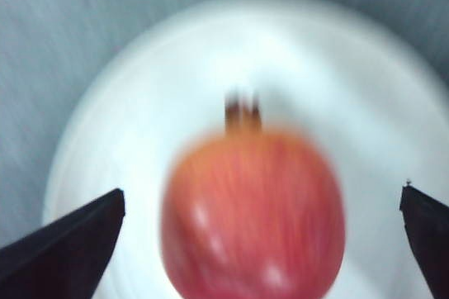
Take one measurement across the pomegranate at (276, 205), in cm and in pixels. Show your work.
Real size ≈ 7.2 cm
Edge pixels: (163, 205), (342, 205)
Apparent size = 342 - 163 = 179 px
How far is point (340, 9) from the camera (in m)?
0.21
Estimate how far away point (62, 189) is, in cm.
19.0
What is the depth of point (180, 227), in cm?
14.3
